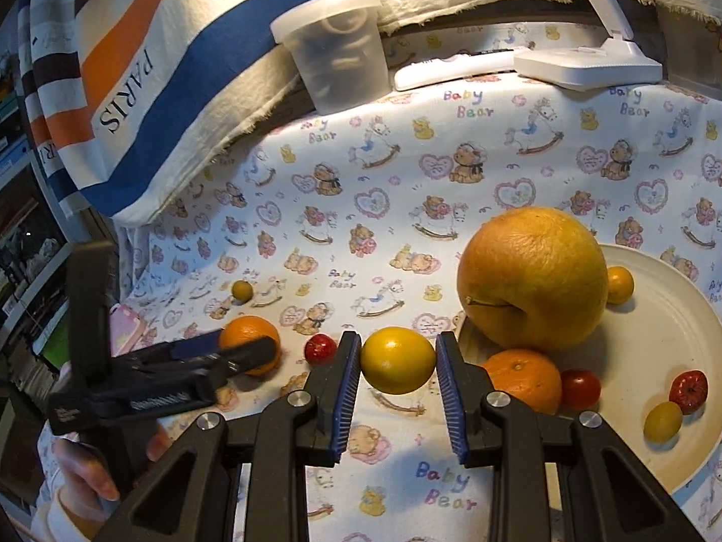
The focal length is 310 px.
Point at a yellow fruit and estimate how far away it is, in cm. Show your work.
Position in the image: (397, 360)
Edge pixels: (398, 326), (398, 395)
Size in the image = 395 - 326 = 69 px
Actual size ≈ 2.9 cm
Distance from the camera = focal length * actual size / size in the image = 310 * 2.9 / 69 = 13.0 cm
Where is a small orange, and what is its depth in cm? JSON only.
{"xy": [527, 379], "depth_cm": 13.3}
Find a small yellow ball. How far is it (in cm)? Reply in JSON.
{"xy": [620, 285], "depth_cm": 17.7}
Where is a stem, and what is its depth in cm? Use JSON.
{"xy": [492, 304], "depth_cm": 15.4}
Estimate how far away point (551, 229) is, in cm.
13.7
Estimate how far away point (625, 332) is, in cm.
16.6
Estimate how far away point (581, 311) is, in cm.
13.0
